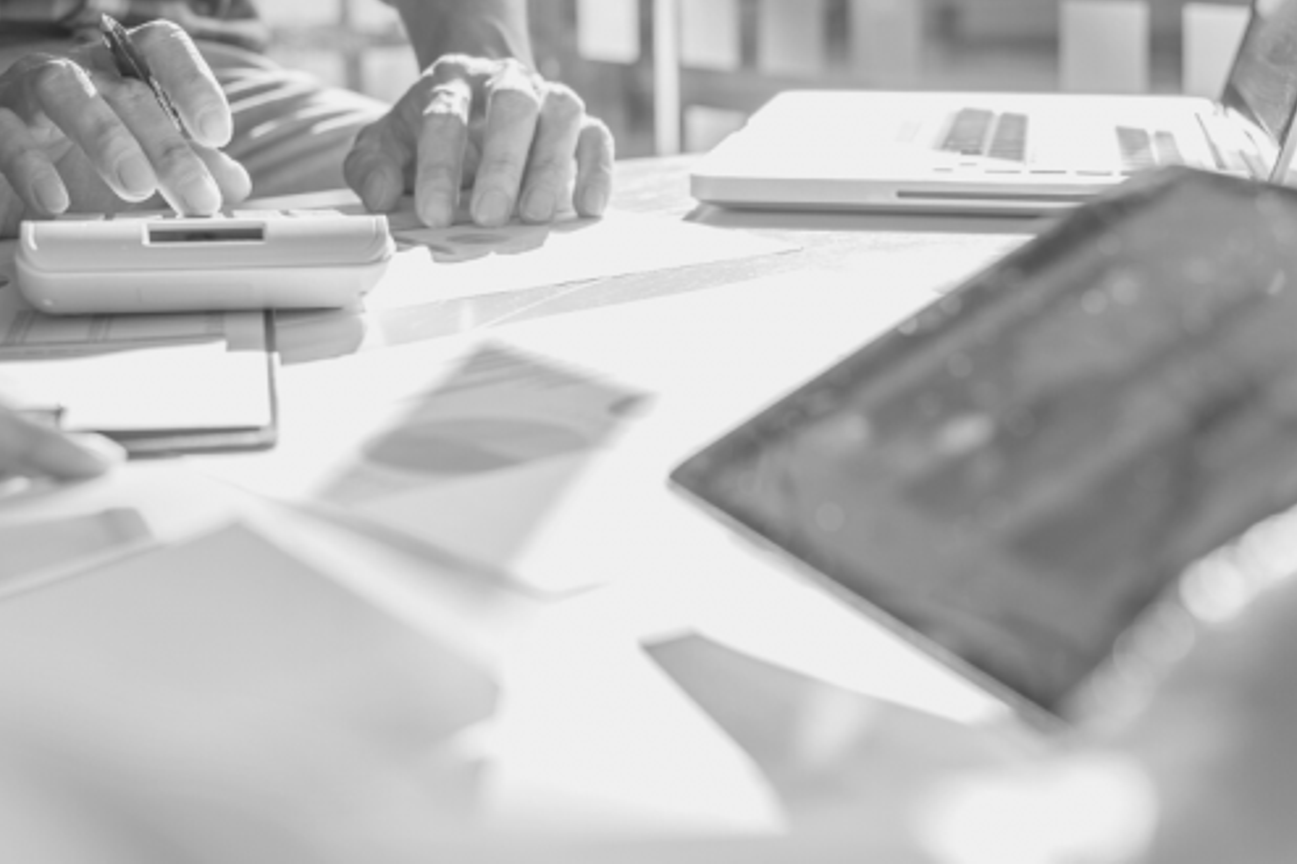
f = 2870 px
The depth at the tablet on desk at (x=1185, y=400) is 63.3 cm.
Of the white calculator at (x=200, y=263) and the spot at pixel (x=1177, y=513), the lower depth value goes to the spot at pixel (x=1177, y=513).
Of the spot at pixel (x=324, y=284) and the spot at pixel (x=1253, y=216), nearest the camera position is the spot at pixel (x=1253, y=216).
The tablet on desk at (x=1185, y=400) and the white calculator at (x=200, y=263) are 41.1 cm apart.
Along the camera's viewing axis, the spot at pixel (x=972, y=198) is 111.0 cm out.
